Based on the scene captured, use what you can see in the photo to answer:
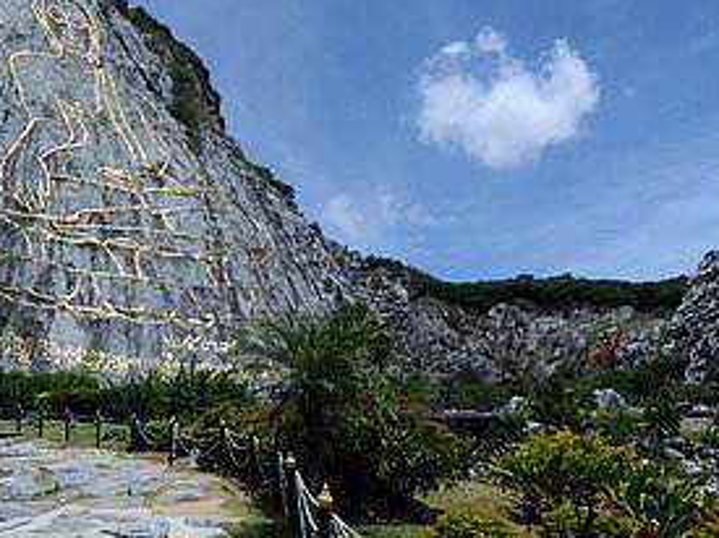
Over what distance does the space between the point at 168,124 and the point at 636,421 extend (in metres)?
39.6

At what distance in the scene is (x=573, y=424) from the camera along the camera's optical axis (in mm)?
19361

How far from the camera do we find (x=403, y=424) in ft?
32.9

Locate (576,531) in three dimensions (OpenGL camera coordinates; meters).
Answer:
(2.37, -2.99, -7.32)

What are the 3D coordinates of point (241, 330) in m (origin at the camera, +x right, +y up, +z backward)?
(-1.77, -0.92, -9.02)

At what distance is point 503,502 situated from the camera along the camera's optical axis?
11.7m

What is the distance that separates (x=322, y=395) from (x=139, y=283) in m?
30.1

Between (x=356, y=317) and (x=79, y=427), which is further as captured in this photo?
(x=79, y=427)

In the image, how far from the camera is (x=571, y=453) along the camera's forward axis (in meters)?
8.06

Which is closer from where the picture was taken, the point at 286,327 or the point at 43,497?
the point at 286,327

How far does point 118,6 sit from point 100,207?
34441mm

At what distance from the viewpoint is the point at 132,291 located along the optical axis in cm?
3537

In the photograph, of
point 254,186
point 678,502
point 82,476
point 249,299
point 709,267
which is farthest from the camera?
point 709,267

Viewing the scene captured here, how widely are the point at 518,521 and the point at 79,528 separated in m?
6.49

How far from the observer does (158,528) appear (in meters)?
8.40

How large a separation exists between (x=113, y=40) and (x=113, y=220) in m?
22.3

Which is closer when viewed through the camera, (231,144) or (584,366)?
(231,144)

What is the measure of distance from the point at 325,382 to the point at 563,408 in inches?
528

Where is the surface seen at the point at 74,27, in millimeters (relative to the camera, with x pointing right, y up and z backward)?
(-22451, 18694, -48135)

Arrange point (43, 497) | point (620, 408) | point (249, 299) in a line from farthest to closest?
point (249, 299) → point (620, 408) → point (43, 497)

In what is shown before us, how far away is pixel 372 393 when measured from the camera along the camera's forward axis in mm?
8703

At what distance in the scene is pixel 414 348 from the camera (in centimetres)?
7587

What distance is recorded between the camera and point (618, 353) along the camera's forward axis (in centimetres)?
7638
